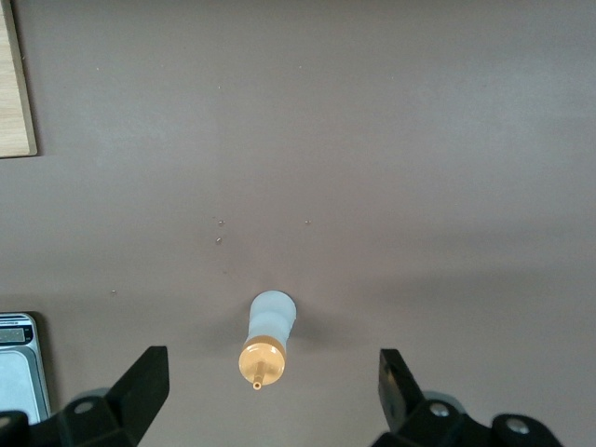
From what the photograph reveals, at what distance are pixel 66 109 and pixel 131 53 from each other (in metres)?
0.13

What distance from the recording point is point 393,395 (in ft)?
0.41

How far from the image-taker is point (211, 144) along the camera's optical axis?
528 millimetres

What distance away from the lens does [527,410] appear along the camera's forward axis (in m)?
0.59

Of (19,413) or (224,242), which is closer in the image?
(19,413)

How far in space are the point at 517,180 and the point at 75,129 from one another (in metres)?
0.66

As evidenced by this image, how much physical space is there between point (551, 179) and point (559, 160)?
1.11 inches

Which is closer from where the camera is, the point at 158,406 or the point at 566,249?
the point at 158,406

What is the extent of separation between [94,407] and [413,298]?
518 millimetres

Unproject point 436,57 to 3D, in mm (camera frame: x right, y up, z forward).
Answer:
(191, 236, 504)

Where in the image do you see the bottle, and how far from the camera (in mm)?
[272,321], 471 mm

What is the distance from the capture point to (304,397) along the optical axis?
592 mm

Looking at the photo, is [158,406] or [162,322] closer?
[158,406]

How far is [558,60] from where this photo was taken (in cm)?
50.2

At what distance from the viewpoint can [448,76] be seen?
1.666 feet

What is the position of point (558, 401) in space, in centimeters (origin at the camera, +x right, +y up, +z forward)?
(42.3, -29.0, 58.6)

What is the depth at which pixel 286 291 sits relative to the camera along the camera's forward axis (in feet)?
1.85

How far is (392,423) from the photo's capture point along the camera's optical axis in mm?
129
